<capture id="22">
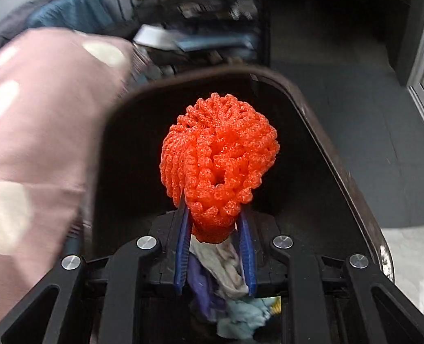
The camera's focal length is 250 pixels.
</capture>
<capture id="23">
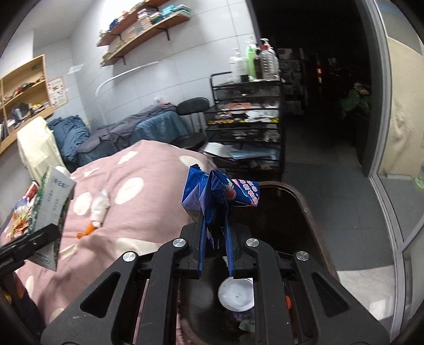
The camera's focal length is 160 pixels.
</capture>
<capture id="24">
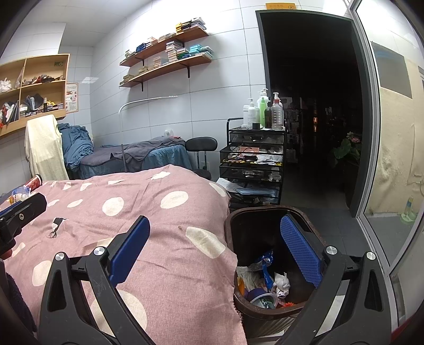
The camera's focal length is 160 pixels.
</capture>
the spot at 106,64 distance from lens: 182.8 centimetres
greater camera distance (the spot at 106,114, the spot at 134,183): The spot at 106,114
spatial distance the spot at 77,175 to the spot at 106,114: 116.0 centimetres
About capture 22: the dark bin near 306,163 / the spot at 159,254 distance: 18.7 centimetres
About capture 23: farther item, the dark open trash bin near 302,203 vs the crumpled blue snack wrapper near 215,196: The dark open trash bin
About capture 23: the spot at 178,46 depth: 109.1 centimetres
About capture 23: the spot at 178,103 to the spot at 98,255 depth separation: 128.2 centimetres
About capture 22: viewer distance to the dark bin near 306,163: 23.0 centimetres
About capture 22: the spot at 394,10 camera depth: 112.3 centimetres
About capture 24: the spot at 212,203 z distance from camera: 39.8 centimetres
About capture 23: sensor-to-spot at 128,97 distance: 161.7 centimetres
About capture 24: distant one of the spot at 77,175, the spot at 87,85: The spot at 87,85
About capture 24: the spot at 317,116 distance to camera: 257.0 centimetres
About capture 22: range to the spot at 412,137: 92.9 centimetres
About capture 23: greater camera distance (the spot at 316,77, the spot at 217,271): The spot at 316,77
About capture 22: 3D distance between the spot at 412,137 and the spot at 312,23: 143.2 centimetres
